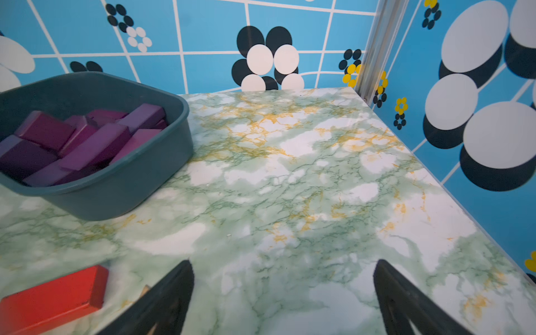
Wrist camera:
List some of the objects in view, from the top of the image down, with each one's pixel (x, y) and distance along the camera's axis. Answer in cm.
- purple block: [115, 115]; 30.0 cm
- purple block: [146, 116]; 25.0 cm
- purple block: [85, 127]; 21.5 cm
- purple block: [141, 136]; 21.9 cm
- purple block: [105, 143]; 20.0 cm
- teal plastic basin: [114, 190]; 17.4 cm

